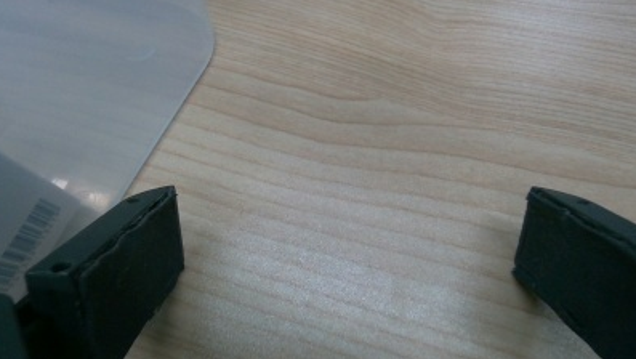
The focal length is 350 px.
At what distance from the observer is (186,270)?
0.095 metres

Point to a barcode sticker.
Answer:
(21, 241)

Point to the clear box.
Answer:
(80, 80)

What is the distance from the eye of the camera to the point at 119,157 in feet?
0.351

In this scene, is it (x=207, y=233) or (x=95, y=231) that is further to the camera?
(x=207, y=233)

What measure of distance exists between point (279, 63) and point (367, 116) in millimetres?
40

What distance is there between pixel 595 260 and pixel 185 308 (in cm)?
9.1

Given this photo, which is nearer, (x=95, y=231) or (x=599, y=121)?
(x=95, y=231)

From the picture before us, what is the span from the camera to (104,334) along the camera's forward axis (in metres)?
0.060

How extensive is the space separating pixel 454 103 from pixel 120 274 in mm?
110

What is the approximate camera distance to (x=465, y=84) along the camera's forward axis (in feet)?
0.409

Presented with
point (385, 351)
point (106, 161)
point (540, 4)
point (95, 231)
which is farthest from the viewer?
point (540, 4)

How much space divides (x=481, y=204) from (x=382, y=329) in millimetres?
47

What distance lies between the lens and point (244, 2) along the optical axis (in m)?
0.145

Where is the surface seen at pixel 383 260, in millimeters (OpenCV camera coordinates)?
(18, 22, 96)

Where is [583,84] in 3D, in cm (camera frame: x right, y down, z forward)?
(9.6, -3.4, 12.4)

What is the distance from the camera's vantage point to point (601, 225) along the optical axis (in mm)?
64

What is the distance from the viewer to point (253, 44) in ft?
0.439

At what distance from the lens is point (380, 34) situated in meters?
0.136
